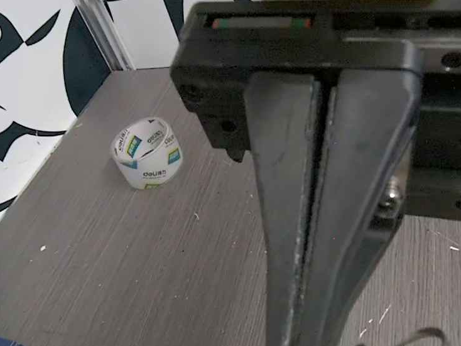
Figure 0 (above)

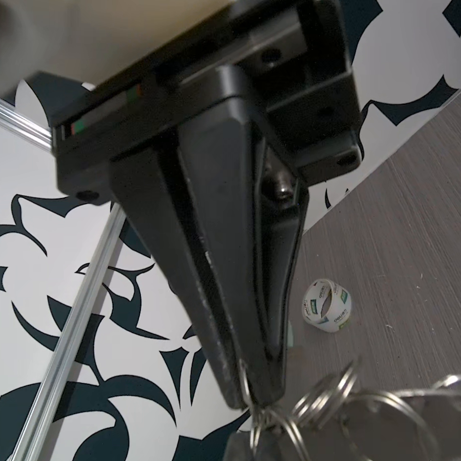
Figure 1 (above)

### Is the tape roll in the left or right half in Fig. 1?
right

